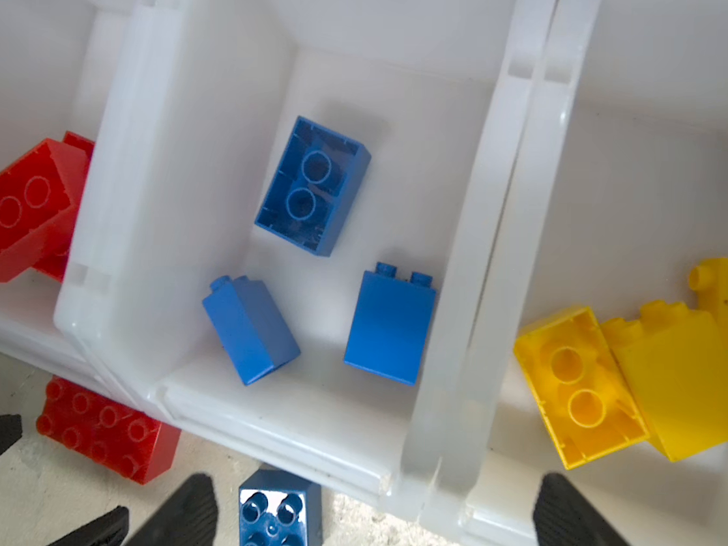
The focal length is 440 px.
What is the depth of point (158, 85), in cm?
14.5
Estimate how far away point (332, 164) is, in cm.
19.0
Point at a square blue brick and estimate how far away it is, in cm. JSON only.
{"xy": [393, 313], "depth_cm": 18.6}
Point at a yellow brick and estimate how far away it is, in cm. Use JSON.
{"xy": [589, 411], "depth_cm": 16.3}
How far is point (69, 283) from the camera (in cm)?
14.6
